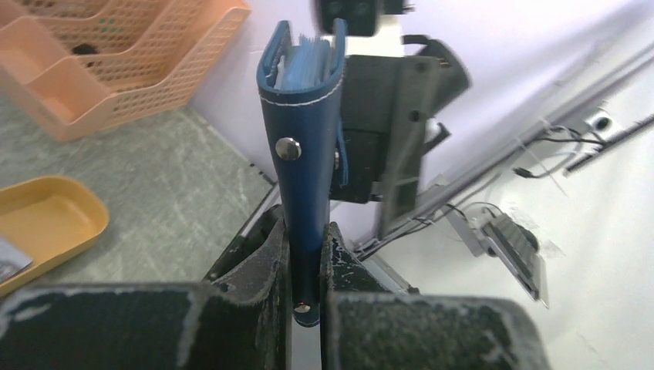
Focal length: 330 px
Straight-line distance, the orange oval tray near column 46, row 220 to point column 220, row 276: 25.4 centimetres.
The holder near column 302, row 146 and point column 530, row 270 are 70.3 centimetres apart.
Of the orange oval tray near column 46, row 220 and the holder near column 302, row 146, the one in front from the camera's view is the holder.
